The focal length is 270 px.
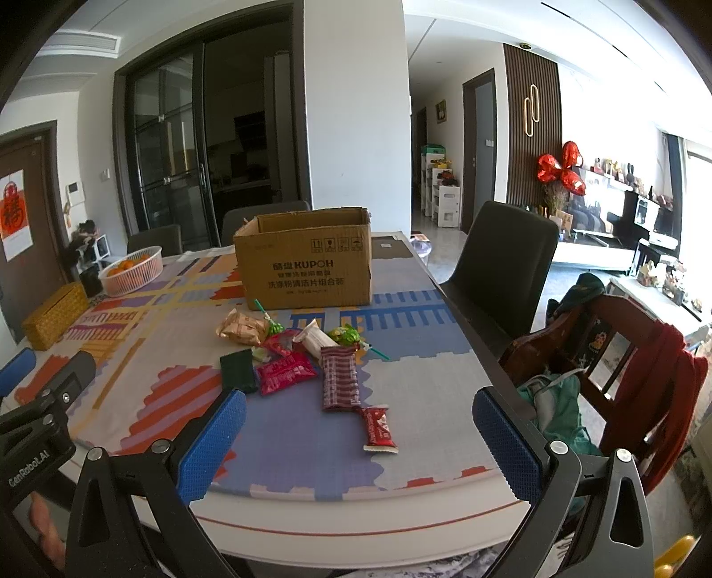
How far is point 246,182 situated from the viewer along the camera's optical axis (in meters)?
3.219

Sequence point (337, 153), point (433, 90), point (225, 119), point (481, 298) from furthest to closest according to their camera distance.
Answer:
point (433, 90) > point (225, 119) > point (337, 153) > point (481, 298)

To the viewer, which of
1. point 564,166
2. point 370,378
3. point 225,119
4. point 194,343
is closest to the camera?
point 370,378

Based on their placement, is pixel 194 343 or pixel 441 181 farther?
pixel 441 181

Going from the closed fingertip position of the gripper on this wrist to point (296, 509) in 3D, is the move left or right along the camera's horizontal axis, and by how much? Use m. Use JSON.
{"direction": "left", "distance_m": 0.059}

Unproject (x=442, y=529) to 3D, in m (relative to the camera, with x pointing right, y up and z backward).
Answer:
(0.071, -0.193, -0.171)

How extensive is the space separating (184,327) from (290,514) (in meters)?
0.414

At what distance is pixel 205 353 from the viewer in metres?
0.387

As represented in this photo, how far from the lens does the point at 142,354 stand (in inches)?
14.94

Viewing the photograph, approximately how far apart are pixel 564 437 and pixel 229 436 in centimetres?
55.7

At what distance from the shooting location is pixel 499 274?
2.508 ft

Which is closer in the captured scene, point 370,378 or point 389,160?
point 370,378

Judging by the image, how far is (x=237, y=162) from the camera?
316.1 centimetres

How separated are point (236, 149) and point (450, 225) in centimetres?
319.4

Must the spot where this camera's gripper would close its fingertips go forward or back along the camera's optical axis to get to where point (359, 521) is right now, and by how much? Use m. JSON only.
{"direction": "forward", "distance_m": 0.055}

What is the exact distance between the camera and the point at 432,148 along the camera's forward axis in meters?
3.602

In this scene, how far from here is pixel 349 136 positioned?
134.5 cm

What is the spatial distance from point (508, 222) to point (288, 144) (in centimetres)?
140.1

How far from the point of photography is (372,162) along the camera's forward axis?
1.431m

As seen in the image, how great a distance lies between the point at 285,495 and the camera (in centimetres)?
20.5

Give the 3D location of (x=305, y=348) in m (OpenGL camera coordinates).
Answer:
(-0.075, -0.058, -0.373)

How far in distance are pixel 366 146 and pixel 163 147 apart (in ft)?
4.814

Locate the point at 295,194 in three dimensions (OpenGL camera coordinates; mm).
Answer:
(-424, 728, -1658)

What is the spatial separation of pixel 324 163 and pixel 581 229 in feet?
9.540

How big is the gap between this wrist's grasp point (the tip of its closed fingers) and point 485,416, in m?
0.061

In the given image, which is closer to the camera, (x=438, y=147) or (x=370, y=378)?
(x=370, y=378)

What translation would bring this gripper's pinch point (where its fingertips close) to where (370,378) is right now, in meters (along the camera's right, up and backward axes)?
(0.011, -0.055, -0.212)
